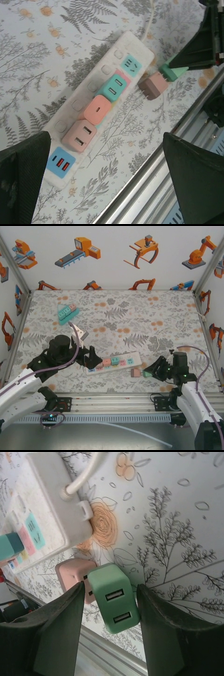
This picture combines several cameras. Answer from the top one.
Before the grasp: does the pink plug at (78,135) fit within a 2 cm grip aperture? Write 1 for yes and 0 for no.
0
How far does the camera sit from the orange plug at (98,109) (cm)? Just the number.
25.6
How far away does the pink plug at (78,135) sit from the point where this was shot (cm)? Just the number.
23.4
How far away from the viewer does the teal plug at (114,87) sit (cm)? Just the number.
26.6
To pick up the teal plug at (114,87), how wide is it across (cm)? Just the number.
2.8
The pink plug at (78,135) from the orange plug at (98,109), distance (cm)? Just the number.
4.8
